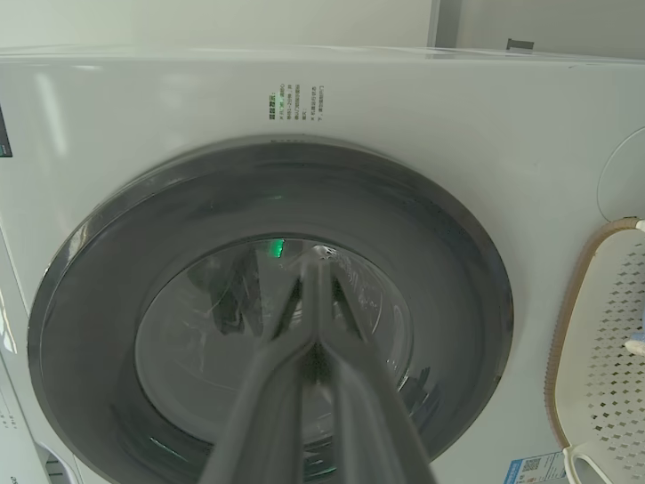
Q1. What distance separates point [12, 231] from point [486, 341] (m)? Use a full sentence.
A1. A straight line from point [12, 231] to point [486, 341] would be 0.443 meters long.

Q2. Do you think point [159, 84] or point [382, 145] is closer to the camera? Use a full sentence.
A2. For point [159, 84] versus point [382, 145], closer to the camera is point [159, 84].

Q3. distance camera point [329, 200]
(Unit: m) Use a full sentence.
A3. Point [329, 200] has a depth from the camera of 0.358 meters.

